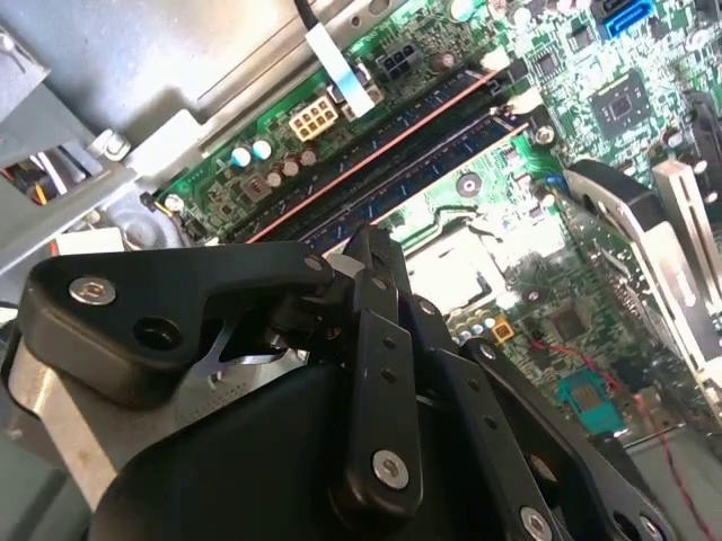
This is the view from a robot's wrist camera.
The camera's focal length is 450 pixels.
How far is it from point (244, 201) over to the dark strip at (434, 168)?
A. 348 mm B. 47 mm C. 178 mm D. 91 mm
D
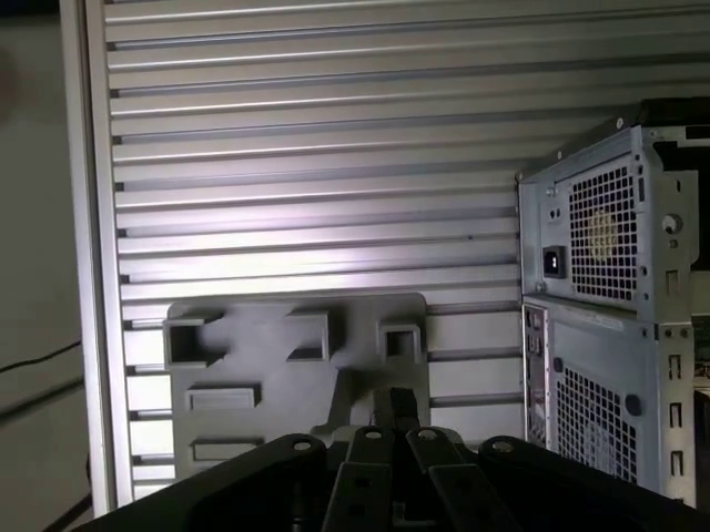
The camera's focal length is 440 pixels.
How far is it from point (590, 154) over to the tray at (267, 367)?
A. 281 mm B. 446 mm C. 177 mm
A
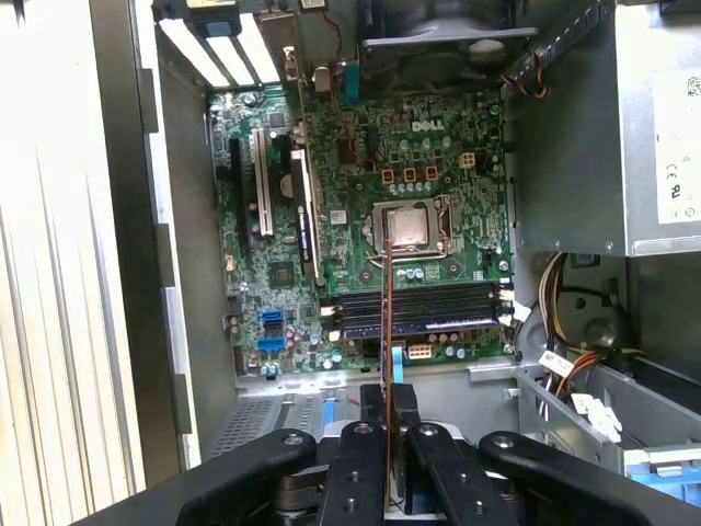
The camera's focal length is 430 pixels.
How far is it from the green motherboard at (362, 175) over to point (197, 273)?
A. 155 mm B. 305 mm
A
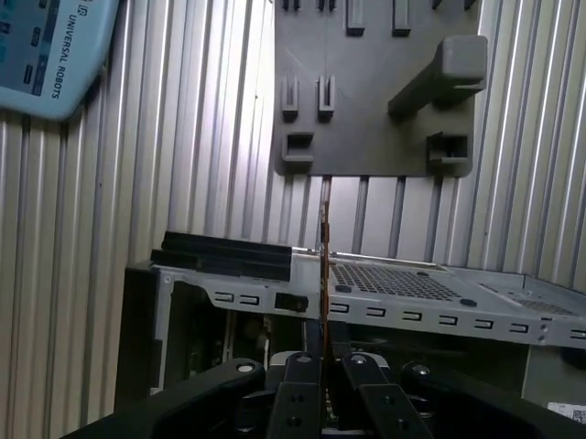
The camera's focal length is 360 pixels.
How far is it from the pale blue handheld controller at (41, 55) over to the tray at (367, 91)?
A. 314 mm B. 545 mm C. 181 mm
A
